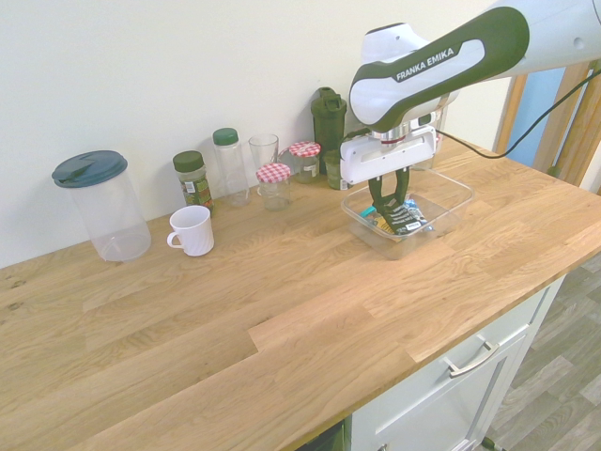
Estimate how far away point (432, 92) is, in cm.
44.2
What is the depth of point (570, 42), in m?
0.348
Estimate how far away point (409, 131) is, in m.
0.661
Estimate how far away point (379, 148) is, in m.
0.684
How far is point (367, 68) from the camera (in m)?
0.508
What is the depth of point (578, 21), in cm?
33.4
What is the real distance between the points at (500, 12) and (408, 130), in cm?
29.9
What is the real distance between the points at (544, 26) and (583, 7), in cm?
3.0
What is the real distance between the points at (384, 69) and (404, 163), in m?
0.265
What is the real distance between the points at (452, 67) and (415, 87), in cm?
5.2
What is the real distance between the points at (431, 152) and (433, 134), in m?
0.039
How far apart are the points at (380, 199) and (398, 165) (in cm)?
7.6
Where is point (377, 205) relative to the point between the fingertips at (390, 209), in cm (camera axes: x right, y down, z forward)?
-3.2, -0.9, -1.9
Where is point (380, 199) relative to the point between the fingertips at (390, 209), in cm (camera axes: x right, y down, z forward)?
-2.8, -1.9, -3.6
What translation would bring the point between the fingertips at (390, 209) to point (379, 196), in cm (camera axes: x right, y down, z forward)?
-3.1, -2.5, -4.1
